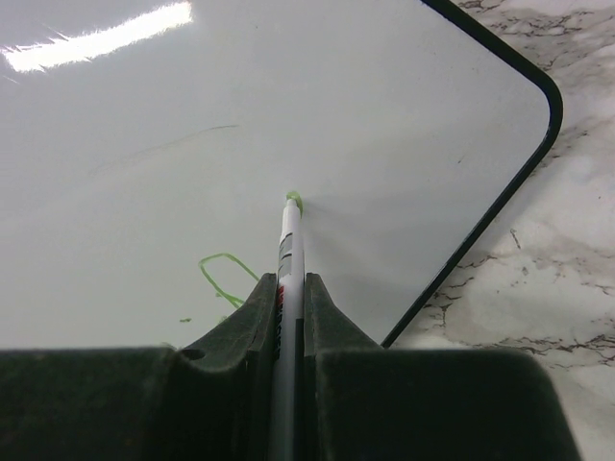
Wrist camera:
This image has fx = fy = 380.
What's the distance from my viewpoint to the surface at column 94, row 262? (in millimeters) 188mm
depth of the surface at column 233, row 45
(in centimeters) 15.3cm
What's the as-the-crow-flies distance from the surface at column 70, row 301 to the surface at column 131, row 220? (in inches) 2.4in
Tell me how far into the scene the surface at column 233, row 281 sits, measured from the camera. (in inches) 7.6in
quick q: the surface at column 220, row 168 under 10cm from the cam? no
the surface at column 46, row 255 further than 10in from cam no
